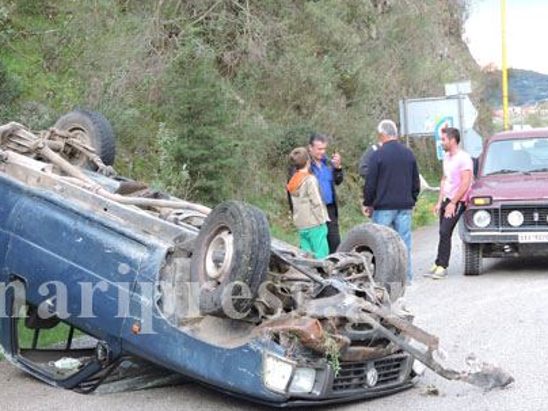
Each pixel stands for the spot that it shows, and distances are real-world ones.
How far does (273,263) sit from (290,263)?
0.18m

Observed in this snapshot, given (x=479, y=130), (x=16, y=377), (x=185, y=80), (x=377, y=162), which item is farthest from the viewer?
(x=479, y=130)

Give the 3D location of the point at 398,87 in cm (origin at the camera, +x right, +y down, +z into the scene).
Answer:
(326, -311, 2550)

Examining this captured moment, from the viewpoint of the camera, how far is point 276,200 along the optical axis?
1774 centimetres

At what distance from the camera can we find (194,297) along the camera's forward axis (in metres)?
6.24

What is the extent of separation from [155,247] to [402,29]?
841 inches

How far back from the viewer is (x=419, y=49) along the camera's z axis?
27185 millimetres

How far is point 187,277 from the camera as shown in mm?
6346

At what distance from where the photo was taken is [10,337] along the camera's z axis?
7372 mm

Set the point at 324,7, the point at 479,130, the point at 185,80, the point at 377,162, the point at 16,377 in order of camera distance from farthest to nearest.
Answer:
the point at 479,130
the point at 324,7
the point at 185,80
the point at 377,162
the point at 16,377

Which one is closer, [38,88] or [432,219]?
[38,88]

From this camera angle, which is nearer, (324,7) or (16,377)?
(16,377)

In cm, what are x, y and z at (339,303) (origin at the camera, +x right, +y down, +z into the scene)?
(42, 63, 629)

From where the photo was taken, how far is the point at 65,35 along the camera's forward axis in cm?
1736

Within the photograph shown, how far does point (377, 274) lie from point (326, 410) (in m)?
1.25

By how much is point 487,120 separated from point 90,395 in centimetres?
2988

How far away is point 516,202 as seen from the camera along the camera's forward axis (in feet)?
38.7

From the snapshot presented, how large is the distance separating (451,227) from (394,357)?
18.9 ft

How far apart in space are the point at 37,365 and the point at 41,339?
6.00 ft

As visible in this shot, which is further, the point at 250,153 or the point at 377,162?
the point at 250,153

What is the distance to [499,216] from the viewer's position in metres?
11.9

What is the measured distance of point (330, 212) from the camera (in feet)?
37.0

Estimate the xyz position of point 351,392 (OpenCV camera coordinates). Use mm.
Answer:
(503, 1211, 6322)
